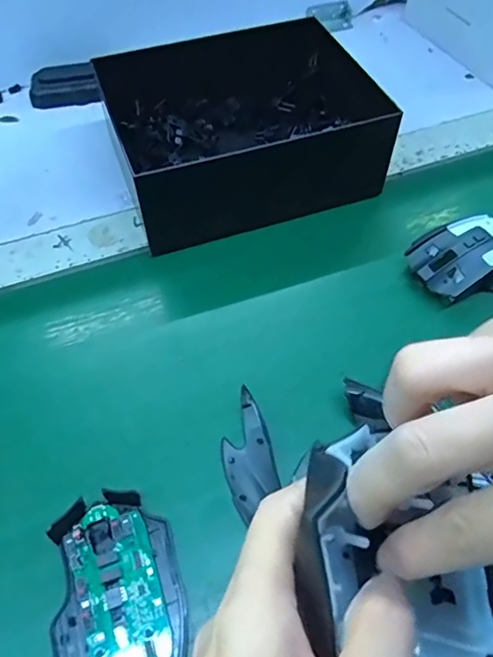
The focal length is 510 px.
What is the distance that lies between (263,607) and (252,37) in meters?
0.527

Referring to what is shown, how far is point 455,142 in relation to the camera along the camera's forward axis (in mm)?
531

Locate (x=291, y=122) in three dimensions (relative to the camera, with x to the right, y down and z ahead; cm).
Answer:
(4.7, -21.4, 53.0)

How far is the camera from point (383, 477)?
14.0cm

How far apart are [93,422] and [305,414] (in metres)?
0.151

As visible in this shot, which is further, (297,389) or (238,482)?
(297,389)

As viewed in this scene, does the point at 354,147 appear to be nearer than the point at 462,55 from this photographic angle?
Yes

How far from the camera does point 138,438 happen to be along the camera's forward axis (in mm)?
357

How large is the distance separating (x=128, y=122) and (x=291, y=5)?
0.396m

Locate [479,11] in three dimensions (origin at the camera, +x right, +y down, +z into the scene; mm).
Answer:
(258, -352, 566)

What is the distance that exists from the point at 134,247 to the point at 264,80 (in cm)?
23.9

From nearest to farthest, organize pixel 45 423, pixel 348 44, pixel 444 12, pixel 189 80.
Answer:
pixel 45 423
pixel 189 80
pixel 444 12
pixel 348 44

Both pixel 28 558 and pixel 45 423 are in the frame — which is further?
pixel 45 423

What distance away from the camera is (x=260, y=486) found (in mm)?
332

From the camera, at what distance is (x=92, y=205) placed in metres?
0.484

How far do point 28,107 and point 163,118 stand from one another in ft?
0.565

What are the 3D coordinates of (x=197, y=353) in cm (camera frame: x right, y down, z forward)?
(-3.7, 1.9, 38.4)

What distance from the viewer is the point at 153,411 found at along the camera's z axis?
36.7cm

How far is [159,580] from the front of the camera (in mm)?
301

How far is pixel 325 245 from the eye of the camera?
0.470 m

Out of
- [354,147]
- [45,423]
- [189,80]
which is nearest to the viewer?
[45,423]

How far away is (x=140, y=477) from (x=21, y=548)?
0.082 m

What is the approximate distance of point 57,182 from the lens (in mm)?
506
